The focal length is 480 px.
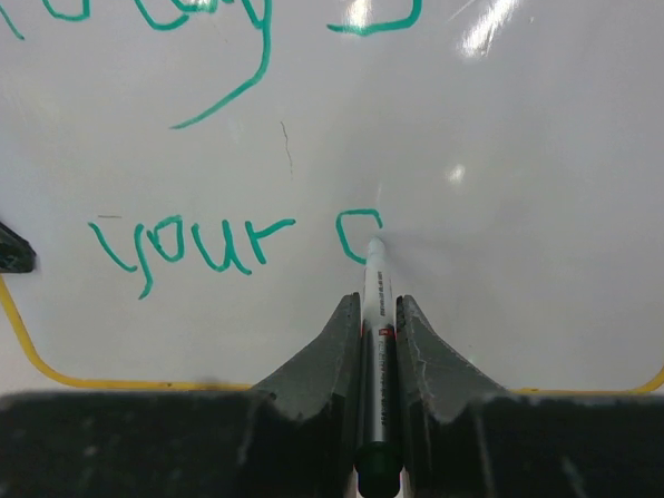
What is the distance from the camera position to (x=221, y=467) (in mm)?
33

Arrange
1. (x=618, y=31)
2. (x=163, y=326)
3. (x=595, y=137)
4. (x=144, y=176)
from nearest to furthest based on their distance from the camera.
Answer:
(x=618, y=31) < (x=595, y=137) < (x=144, y=176) < (x=163, y=326)

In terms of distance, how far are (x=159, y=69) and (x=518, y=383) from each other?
0.229m

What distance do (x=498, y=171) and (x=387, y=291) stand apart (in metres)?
0.086

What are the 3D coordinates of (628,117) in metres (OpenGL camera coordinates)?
(0.122, 0.054, -0.185)

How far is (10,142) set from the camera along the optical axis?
0.225 meters

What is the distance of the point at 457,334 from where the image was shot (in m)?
0.242

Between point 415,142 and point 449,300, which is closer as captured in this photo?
point 415,142

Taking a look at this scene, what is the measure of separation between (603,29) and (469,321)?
5.55 inches

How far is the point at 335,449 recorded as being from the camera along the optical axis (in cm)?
6.8

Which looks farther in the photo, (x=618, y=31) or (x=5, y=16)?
(x=5, y=16)

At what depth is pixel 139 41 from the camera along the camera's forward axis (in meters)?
0.196

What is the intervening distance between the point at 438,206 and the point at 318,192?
0.054 metres

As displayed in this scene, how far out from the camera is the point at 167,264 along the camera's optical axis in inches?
9.64

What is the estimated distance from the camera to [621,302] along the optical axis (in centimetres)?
22.4

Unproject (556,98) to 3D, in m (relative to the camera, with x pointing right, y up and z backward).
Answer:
(0.091, 0.061, -0.185)

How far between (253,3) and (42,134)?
0.110 m

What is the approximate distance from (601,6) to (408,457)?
0.570 feet

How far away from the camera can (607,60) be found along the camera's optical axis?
0.176m

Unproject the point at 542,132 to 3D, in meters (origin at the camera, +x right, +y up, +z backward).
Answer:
(0.088, 0.049, -0.192)

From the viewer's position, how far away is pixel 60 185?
232 mm

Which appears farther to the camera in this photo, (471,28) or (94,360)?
(94,360)

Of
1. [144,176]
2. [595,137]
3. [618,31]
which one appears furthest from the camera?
[144,176]
